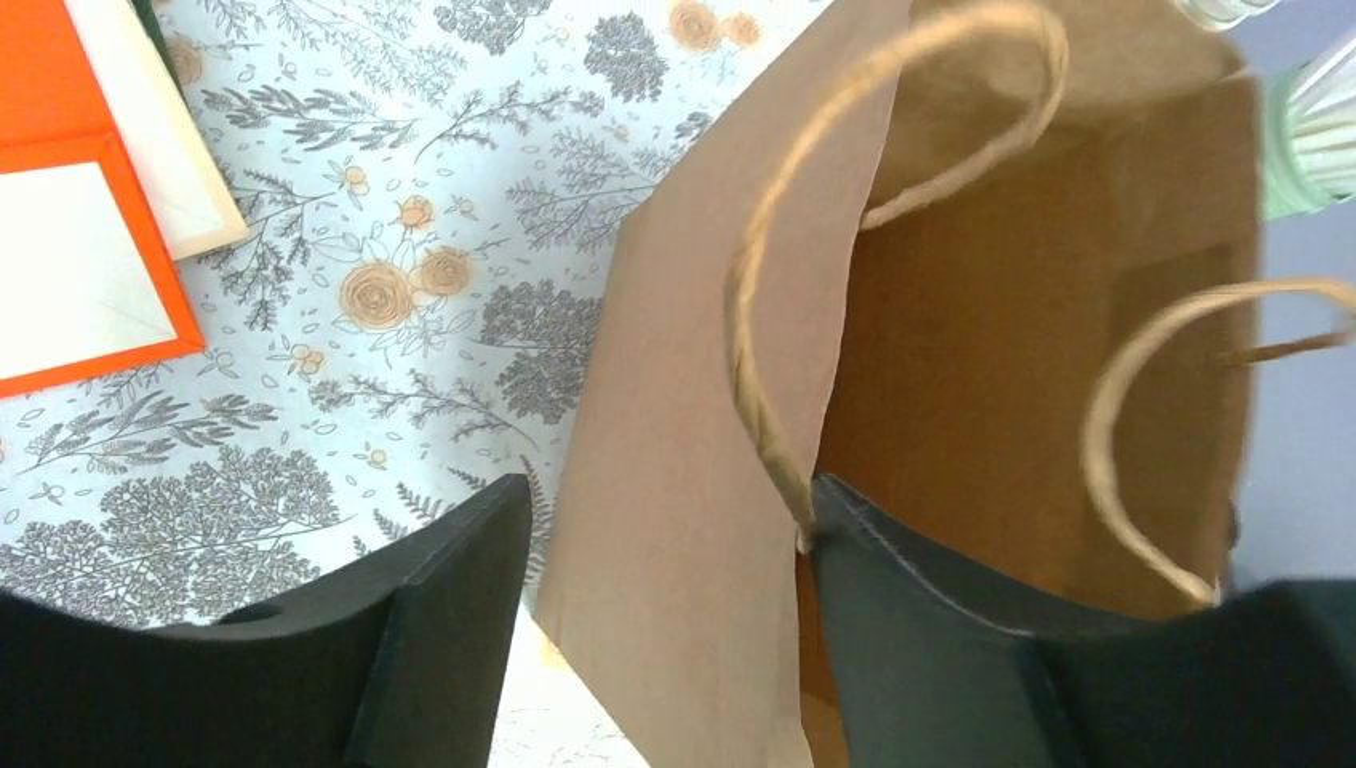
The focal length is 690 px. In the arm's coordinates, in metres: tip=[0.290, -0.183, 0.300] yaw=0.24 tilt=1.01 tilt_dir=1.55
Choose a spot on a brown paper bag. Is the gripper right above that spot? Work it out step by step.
Brown paper bag: pixel (934, 348)
Going straight down, the gripper lands at: (492, 457)
Error right in the image ≈ 0.177 m
Error up in the image ≈ 0.054 m
Image right, in the arm's axes = (cos(yaw), sin(yaw)) = (cos(0.24), sin(0.24)) = (0.971, 0.238)
Image up, in the arm's axes = (-sin(yaw), cos(yaw)) = (-0.238, 0.971)
Move = error right × image right + error up × image up = 0.177 × (0.971, 0.238) + 0.054 × (-0.238, 0.971) = (0.159, 0.095) m
Goal = tip + move = (0.290, -0.183) + (0.159, 0.095) = (0.449, -0.088) m
Length of the move = √(0.159² + 0.095²) = 0.185 m
Lined up (within 0.02 m)? 0.185 ≥ 0.02, so no
